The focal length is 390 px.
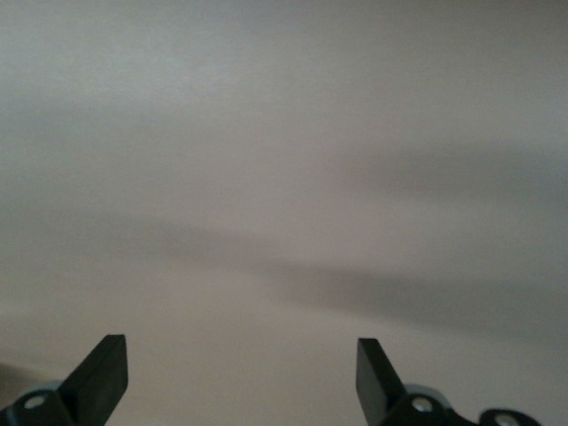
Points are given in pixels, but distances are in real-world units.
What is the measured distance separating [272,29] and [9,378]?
0.381 metres

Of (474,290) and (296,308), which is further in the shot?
(296,308)

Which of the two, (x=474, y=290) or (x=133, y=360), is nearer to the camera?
(x=474, y=290)

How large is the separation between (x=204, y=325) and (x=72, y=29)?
23.4cm

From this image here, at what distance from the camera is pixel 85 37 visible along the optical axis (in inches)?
10.32

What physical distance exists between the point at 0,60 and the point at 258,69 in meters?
0.197

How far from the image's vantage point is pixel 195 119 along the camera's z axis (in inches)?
10.38

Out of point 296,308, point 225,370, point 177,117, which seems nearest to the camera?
point 177,117

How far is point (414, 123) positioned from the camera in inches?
9.49

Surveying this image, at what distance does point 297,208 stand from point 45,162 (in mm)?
197

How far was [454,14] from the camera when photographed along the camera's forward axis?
0.222 m

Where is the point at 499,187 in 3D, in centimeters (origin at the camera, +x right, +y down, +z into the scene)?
(13.2, -1.6, 24.2)

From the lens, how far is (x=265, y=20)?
0.240 metres

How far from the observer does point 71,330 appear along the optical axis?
0.327 m

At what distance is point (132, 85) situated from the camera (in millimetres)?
265

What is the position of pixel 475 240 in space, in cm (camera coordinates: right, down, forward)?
(12.2, 1.7, 25.3)

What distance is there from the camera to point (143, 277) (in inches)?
11.88

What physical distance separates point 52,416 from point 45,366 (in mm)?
300

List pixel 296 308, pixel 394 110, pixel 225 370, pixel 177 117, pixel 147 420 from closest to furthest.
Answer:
1. pixel 394 110
2. pixel 177 117
3. pixel 296 308
4. pixel 225 370
5. pixel 147 420

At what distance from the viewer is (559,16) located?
0.704 feet

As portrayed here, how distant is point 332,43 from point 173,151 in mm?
128

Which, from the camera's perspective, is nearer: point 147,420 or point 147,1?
point 147,1

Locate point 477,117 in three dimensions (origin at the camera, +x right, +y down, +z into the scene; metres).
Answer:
(0.115, -0.057, 0.234)
